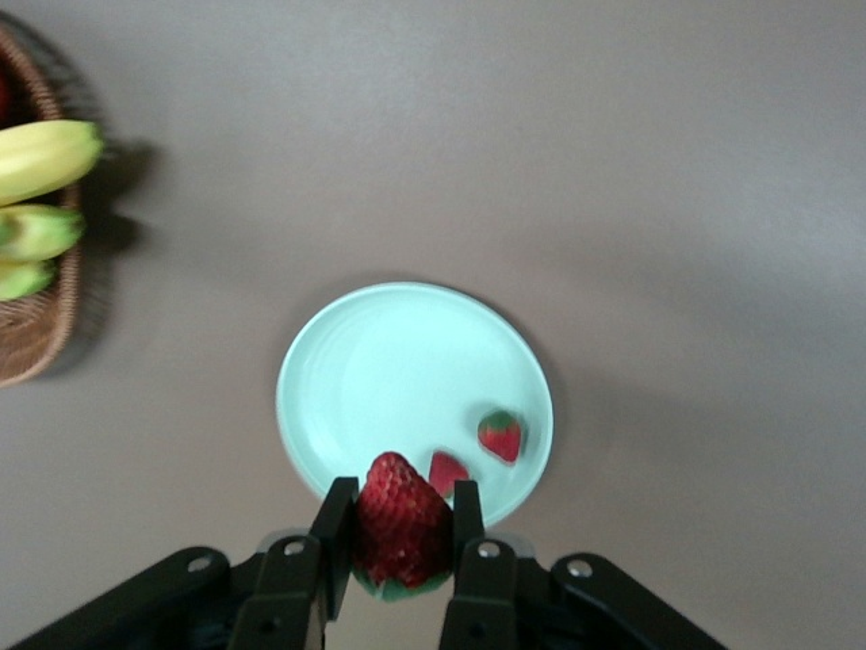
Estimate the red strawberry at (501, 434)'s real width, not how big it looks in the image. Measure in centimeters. 3.2 centimeters
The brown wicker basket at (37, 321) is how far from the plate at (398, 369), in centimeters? 28.9 centimeters
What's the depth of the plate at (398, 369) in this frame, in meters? 0.385 meters
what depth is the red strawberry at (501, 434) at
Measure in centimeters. 36.4 centimeters
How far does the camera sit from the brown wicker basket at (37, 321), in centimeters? 40.8 centimeters
